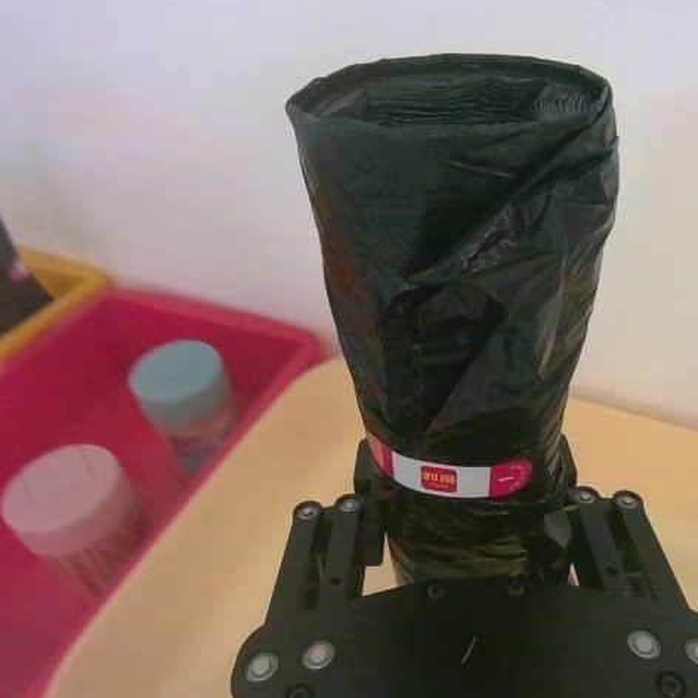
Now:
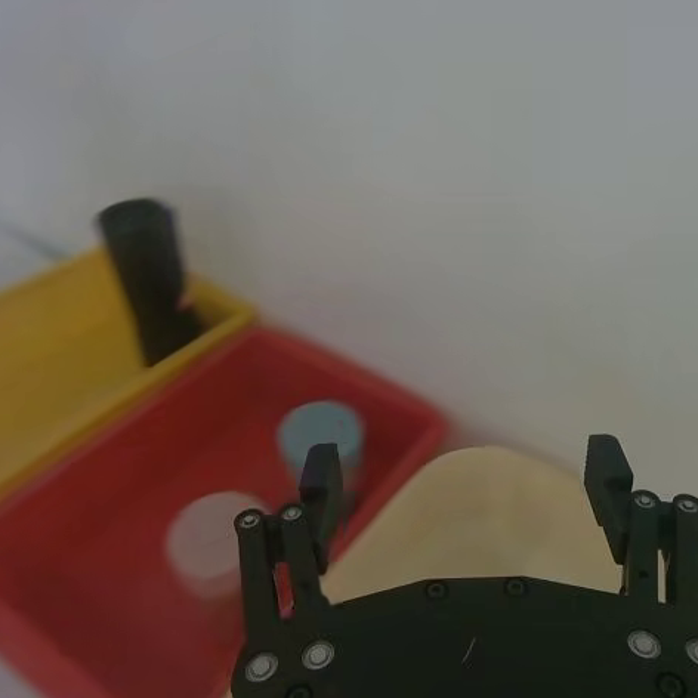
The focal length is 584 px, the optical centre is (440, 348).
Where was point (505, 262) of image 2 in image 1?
hidden
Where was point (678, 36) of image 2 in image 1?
out of view
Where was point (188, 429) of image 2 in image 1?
[47, 406]
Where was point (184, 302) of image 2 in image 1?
[16, 271]
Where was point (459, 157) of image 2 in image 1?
[250, 37]
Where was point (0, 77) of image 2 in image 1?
out of view
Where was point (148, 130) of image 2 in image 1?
out of view
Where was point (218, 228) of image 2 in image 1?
[45, 190]
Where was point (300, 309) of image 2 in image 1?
[152, 260]
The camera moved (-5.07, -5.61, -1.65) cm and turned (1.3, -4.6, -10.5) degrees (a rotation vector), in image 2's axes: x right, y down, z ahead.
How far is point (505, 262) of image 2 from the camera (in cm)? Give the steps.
Same point in image 1: hidden, so can't triangulate
Depth by eye ≈ 32.1 cm
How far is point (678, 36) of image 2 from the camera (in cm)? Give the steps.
Same point in image 1: out of view, so can't triangulate
Depth by eye ≈ 22.0 cm
